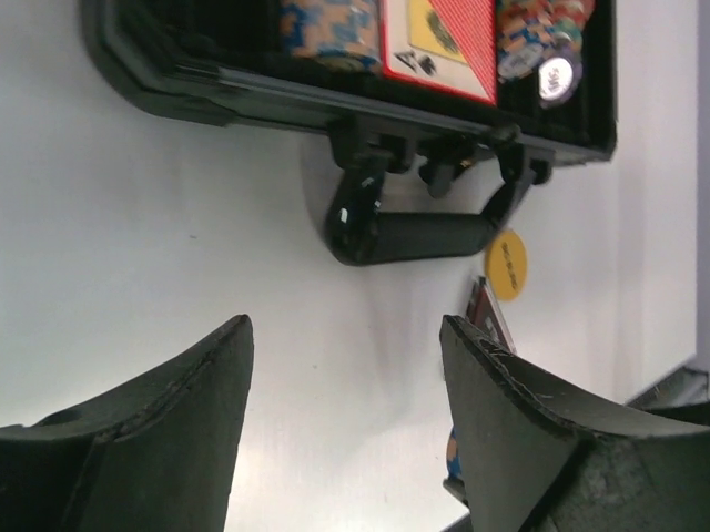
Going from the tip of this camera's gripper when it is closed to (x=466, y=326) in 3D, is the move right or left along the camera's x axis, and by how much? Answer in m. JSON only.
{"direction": "right", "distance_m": 0.033}

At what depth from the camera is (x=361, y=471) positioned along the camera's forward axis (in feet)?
0.796

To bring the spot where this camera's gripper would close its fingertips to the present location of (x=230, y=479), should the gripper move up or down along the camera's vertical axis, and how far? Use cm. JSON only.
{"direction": "down", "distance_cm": 3.5}

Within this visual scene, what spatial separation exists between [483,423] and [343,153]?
11.8cm

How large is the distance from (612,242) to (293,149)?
0.369 meters

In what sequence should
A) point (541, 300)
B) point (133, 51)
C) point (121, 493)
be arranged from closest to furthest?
point (121, 493), point (133, 51), point (541, 300)

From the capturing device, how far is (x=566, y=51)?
0.312m

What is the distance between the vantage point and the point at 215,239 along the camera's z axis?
188 mm

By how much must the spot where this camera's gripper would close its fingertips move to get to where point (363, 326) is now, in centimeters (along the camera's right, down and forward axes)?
(0.7, 1.2, 9.2)

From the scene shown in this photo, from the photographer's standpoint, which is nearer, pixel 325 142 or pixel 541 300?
pixel 325 142

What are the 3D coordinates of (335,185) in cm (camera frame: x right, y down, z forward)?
(-0.9, -3.8, 22.8)

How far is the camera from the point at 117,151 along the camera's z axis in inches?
6.43

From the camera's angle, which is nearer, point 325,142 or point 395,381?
point 325,142

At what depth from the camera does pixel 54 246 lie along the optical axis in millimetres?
151

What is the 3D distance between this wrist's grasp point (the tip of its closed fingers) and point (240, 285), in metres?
0.065

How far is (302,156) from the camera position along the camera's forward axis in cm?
21.5

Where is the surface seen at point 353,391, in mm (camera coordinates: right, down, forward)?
(-1, 63, 238)

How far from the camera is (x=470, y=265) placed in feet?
0.991

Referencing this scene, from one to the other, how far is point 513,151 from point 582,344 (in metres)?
0.235

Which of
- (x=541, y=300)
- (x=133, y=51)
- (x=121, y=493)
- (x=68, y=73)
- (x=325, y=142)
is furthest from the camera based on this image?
(x=541, y=300)

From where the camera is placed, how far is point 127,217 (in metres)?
0.166

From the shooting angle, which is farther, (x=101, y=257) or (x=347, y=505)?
(x=347, y=505)

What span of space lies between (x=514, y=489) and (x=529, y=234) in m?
0.292

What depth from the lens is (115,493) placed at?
6.2 cm

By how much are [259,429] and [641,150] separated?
1.624 ft

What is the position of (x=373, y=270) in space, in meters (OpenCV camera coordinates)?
(0.009, 0.003, 0.246)
